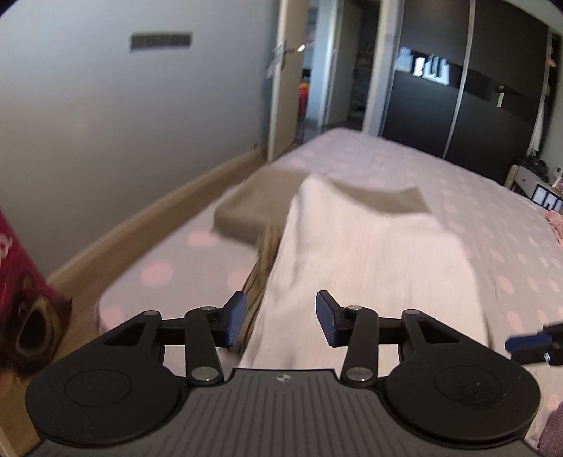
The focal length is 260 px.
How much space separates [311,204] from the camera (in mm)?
356

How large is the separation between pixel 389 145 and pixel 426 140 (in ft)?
3.05

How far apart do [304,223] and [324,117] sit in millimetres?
3351

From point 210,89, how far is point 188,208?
2.462ft

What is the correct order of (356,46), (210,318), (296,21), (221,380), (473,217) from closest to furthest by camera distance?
(221,380) → (210,318) → (473,217) → (296,21) → (356,46)

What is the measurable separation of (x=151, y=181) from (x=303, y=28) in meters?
1.71

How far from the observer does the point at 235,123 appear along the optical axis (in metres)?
1.72

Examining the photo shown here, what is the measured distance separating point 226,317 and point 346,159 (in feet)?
3.58

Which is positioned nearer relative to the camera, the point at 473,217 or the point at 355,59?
the point at 473,217

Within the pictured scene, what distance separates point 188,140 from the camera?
1429mm

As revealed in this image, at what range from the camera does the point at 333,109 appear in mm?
3343

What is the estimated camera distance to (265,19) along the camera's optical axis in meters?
1.40

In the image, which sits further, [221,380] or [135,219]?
[135,219]

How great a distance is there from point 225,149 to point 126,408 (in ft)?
6.12

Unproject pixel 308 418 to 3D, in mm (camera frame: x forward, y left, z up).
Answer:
(45, -5, -39)

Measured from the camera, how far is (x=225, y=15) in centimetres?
114.2

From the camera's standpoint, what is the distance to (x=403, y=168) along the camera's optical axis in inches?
43.35

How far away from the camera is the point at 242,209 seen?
561mm

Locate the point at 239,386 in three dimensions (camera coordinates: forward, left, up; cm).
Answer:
(5.5, 1.1, -3.6)

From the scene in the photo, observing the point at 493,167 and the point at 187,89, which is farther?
the point at 493,167

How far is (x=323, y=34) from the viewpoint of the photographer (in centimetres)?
259.4

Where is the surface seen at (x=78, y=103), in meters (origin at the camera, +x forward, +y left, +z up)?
(0.757, 0.877, 0.557)

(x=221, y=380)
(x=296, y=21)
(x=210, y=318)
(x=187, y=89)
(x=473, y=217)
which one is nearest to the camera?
(x=221, y=380)
